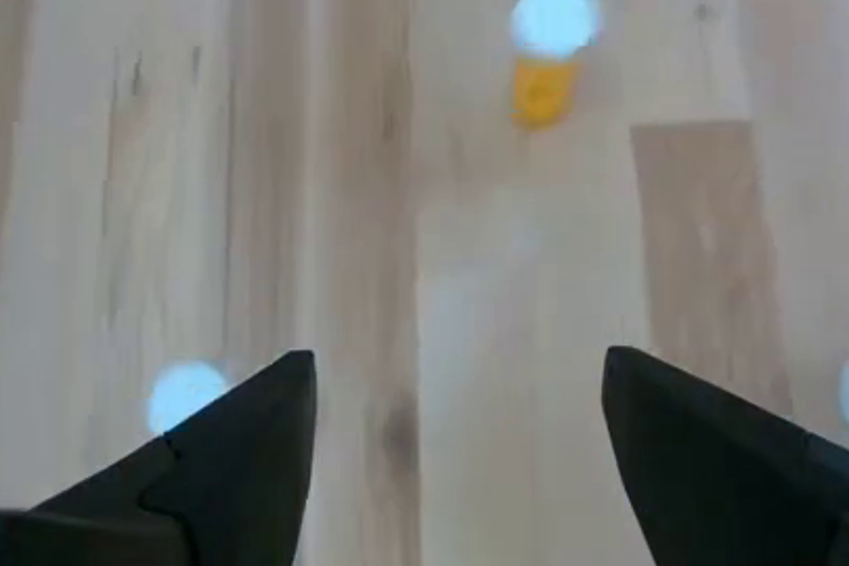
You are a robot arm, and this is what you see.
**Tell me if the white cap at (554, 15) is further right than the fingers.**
Yes.

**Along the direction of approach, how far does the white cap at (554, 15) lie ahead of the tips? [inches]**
Roughly 5 inches.

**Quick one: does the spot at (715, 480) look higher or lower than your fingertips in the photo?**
Lower.

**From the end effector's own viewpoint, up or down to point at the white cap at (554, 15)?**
Up.

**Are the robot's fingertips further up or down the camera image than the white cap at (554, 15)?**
Down.

